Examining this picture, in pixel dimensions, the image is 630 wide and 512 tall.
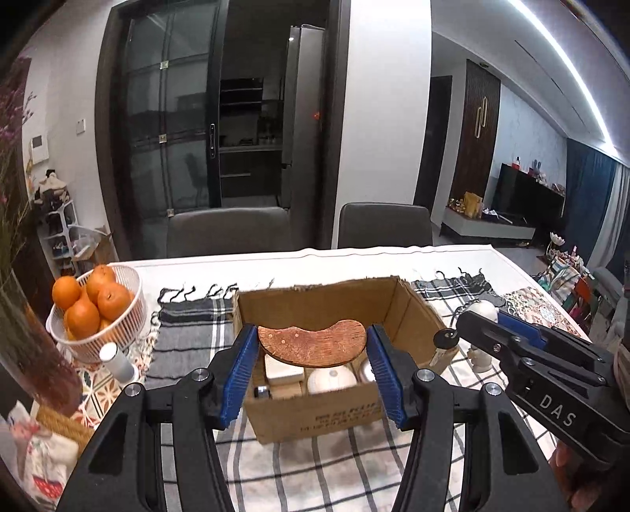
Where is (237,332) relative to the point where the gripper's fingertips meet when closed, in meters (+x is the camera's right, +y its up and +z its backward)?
(-0.076, -0.031, -0.103)

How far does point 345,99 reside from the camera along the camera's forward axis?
3.757 feet

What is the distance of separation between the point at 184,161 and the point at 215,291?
1.180 metres

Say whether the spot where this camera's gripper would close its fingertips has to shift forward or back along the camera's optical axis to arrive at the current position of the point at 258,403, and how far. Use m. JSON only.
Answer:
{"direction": "forward", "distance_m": 0.042}

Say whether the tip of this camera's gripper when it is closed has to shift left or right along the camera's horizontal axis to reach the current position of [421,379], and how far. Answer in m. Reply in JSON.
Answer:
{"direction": "right", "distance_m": 0.036}

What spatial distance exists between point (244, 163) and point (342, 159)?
2153 millimetres

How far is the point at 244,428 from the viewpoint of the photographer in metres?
0.271

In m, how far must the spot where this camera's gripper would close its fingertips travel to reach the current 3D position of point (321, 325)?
0.226

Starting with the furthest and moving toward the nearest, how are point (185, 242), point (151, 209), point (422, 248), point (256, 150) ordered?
point (256, 150), point (151, 209), point (422, 248), point (185, 242)

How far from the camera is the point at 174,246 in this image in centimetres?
61.8

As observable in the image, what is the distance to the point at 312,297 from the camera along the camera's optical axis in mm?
314

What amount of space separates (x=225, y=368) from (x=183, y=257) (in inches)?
25.70

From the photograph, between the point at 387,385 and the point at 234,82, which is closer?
the point at 387,385

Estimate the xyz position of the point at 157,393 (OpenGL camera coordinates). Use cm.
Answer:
(-5.3, -4.3, -6.2)

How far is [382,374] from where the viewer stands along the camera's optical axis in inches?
3.37

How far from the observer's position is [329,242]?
5.462ft

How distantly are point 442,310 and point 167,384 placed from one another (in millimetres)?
574

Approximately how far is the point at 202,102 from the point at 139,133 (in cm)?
46.0

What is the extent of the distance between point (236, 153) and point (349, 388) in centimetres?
338.0

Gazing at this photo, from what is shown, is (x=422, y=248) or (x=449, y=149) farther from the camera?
(x=449, y=149)

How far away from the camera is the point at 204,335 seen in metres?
0.405

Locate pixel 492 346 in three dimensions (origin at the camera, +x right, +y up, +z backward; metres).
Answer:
(0.101, -0.044, -0.102)

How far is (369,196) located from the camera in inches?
60.11

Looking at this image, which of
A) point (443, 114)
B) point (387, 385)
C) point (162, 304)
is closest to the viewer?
point (387, 385)

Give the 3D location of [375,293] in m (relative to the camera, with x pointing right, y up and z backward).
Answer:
(0.091, -0.037, -0.340)

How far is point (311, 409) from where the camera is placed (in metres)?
0.198

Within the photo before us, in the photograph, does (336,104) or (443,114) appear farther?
(443,114)
